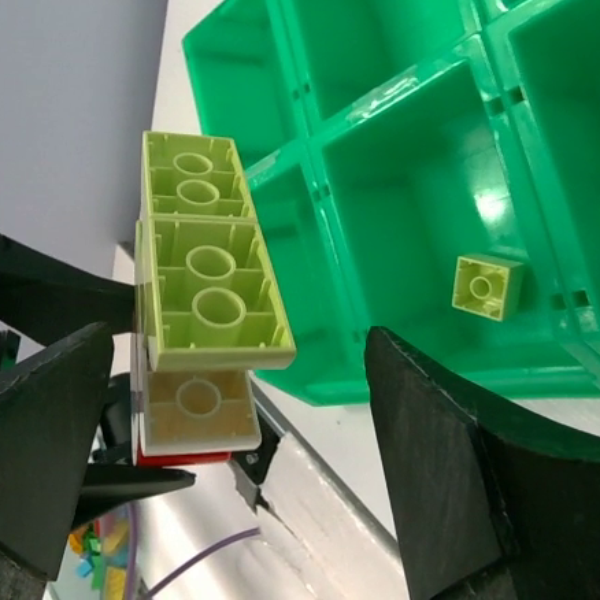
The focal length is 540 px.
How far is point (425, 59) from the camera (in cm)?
25.9
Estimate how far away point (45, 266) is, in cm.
20.3
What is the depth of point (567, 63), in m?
0.24
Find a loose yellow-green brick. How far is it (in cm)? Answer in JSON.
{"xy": [488, 284], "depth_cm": 30.8}
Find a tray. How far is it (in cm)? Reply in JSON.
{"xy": [410, 313], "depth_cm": 33.1}
